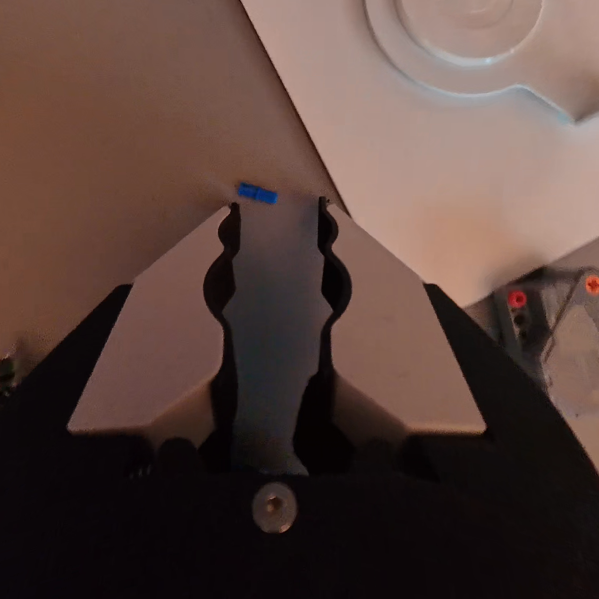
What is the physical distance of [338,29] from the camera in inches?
5.74

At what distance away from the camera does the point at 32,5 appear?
0.135 m

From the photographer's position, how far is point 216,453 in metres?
0.156

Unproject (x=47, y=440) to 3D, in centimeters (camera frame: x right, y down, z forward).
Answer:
(-4.0, 2.2, 6.2)

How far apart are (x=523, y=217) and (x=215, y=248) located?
0.430ft

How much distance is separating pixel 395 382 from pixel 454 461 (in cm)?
1.5

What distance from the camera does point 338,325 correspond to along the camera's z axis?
0.276ft

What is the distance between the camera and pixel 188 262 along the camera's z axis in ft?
0.322

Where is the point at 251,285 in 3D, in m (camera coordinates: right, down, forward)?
(-0.020, -0.007, 0.154)

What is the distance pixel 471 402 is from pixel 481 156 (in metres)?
0.124

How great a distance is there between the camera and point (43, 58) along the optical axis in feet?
0.451

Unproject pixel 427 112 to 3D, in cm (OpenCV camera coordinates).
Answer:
(5.4, -7.9, 15.3)

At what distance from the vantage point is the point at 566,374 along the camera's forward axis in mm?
144

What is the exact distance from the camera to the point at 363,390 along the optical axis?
0.238 feet

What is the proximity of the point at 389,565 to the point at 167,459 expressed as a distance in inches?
1.30

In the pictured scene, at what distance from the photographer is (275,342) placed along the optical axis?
157 mm
